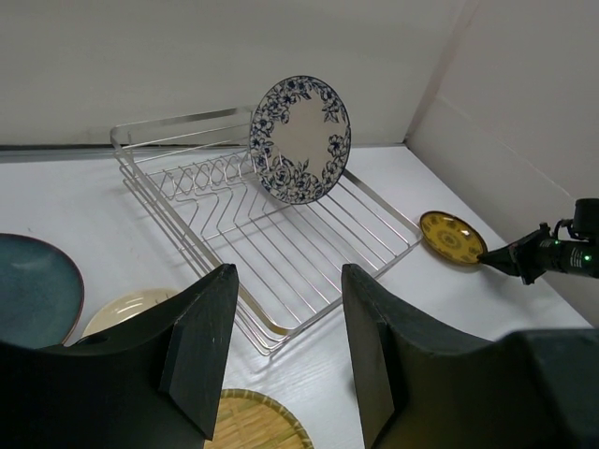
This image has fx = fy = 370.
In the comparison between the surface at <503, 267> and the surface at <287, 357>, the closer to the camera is the surface at <287, 357>.
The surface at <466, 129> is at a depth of 36.0 inches.
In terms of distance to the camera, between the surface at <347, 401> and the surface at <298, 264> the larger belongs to the surface at <298, 264>.
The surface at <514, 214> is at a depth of 33.4 inches.
